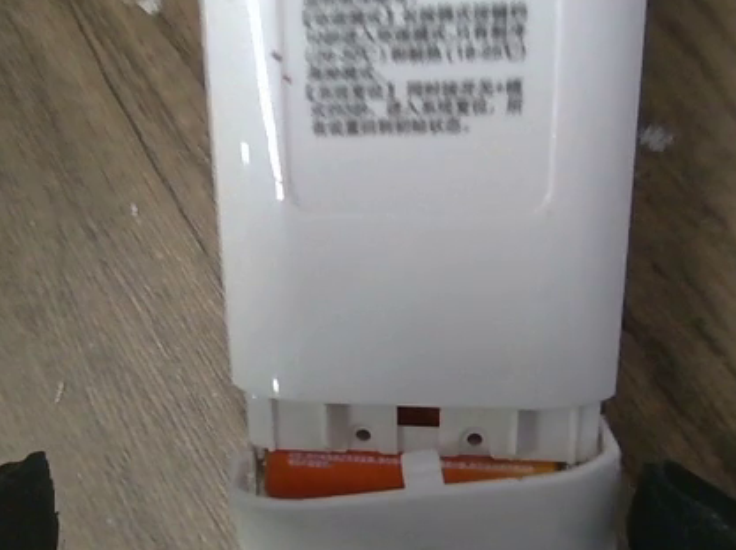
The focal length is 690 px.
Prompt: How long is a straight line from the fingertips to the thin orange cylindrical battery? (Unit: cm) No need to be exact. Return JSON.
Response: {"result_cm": 1}

